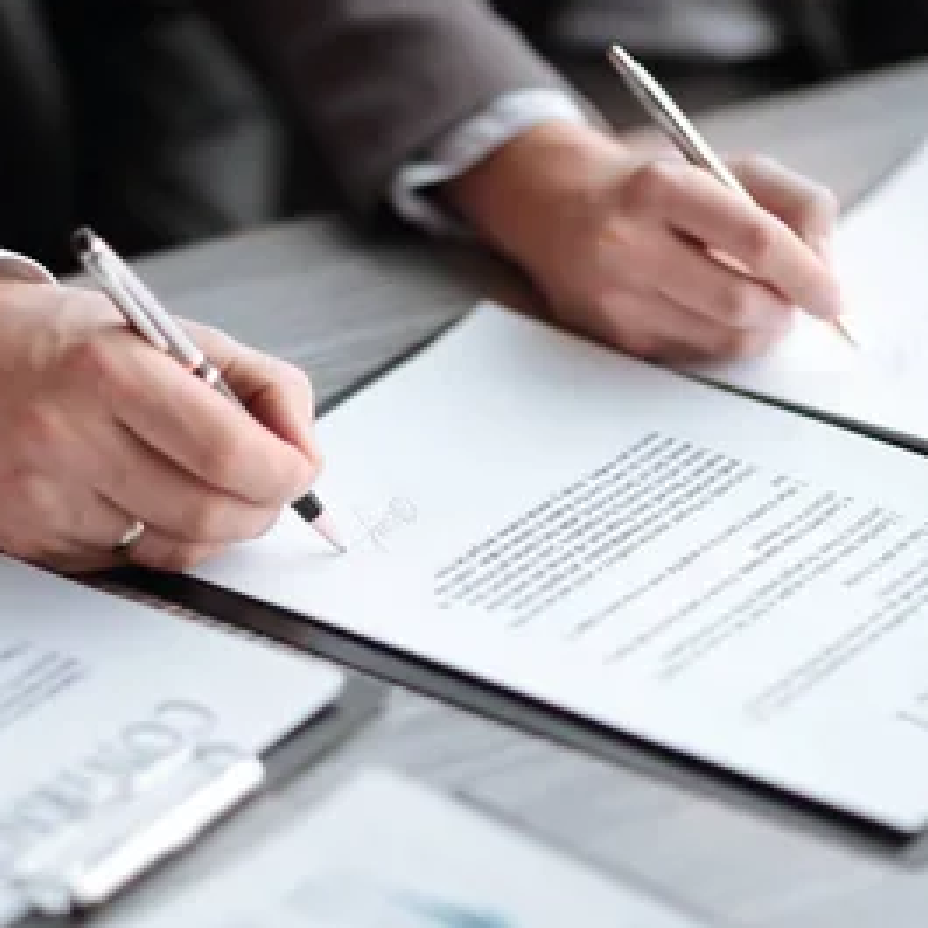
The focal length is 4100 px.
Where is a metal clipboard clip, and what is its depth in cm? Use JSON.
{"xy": [138, 828], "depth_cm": 103.7}
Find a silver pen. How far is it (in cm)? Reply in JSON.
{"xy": [176, 344], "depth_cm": 117.2}
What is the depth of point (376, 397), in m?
1.26
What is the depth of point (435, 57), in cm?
140.8
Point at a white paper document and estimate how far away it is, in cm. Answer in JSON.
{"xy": [705, 565], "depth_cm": 116.0}
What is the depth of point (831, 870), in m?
1.04
